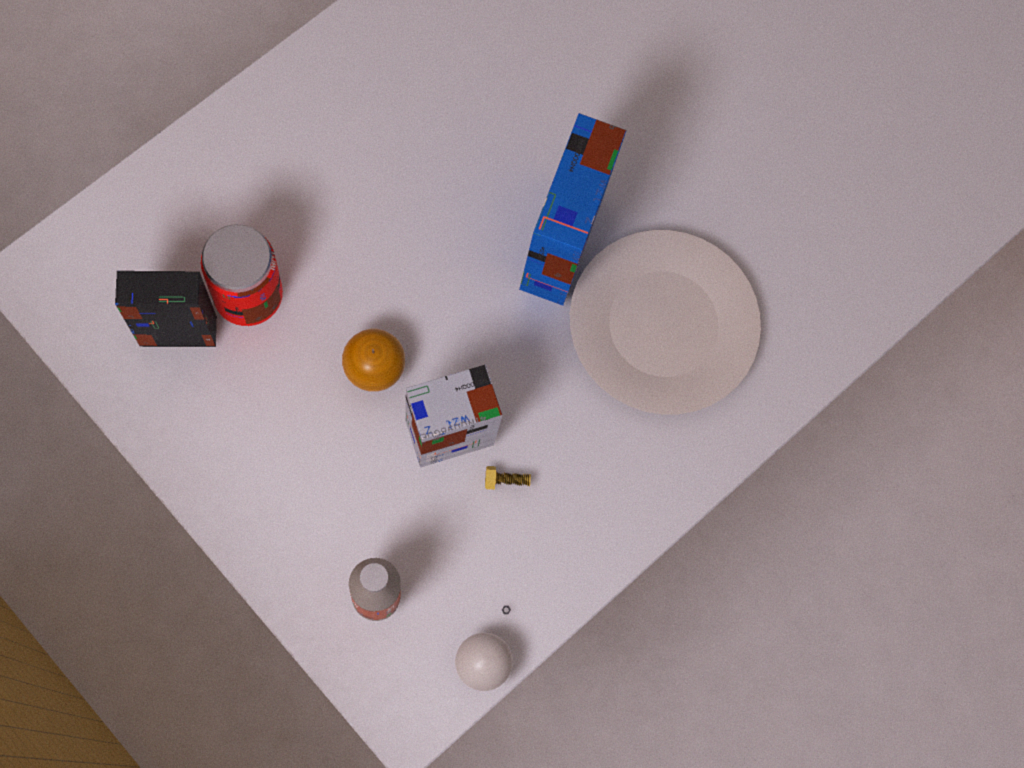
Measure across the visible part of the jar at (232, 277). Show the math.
Actual size ≈ 8.4 cm
Endpoints: (207, 286), (276, 263)
Size in pixels = √((276 − 207)² + (286 − 263)²) = 73 px
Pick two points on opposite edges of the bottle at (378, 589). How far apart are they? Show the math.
Actual size ≈ 5.6 cm
Endpoints: (349, 589), (400, 589)
Size in pixels = 400 − 349 = 51 px
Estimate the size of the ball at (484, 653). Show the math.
Actual size ≈ 6.4 cm
Endpoints: (484, 633), (484, 690)
Size in pixels = 690 − 633 = 57 px
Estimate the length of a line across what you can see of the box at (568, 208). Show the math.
Actual size ≈ 6.0 cm
Endpoints: (546, 200), (595, 218)
Size in pixels = √((595 − 546)² + (218 − 200)²) = 52 px
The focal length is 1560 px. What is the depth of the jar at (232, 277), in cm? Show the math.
Distance = focal length × actual size ÷ size in pixels = 1560 × 8.4 ÷ 73 = 179.5 cm
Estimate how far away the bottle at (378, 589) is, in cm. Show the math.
Distance = focal length × actual size ÷ size in pixels = 1560 × 5.6 ÷ 51 = 171.3 cm
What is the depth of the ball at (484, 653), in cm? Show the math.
Distance = focal length × actual size ÷ size in pixels = 1560 × 6.4 ÷ 57 = 175.2 cm
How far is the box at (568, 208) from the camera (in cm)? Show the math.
Distance = focal length × actual size ÷ size in pixels = 1560 × 6.0 ÷ 52 = 180.0 cm
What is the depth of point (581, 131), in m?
1.782
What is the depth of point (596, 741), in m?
2.704
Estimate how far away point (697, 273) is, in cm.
196.4
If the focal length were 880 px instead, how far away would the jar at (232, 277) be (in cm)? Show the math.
Distance = focal length × actual size ÷ size in pixels = 880 × 8.4 ÷ 73 = 101.3 cm
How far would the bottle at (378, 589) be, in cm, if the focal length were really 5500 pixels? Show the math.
Distance = focal length × actual size ÷ size in pixels = 5500 × 5.6 ÷ 51 = 603.9 cm
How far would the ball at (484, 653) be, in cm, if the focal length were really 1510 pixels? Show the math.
Distance = focal length × actual size ÷ size in pixels = 1510 × 6.4 ÷ 57 = 169.5 cm
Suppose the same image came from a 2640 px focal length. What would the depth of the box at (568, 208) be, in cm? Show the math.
Distance = focal length × actual size ÷ size in pixels = 2640 × 6.0 ÷ 52 = 304.6 cm
